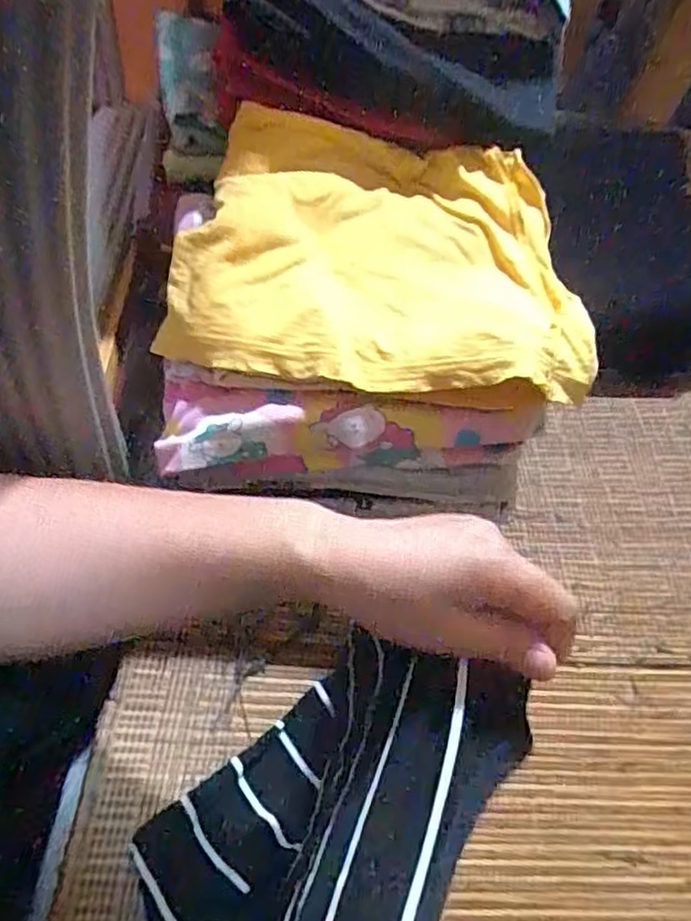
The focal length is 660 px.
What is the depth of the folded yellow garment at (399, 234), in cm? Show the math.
Opposite edges: (171, 251), (593, 328)
True size ≈ 27.4 cm
Size in the image = √((593 - 171)² + (328 - 251)²) = 429 px
Depth = focal length · true size / size in the image = 660 · 27.4 / 429 = 42.2 cm
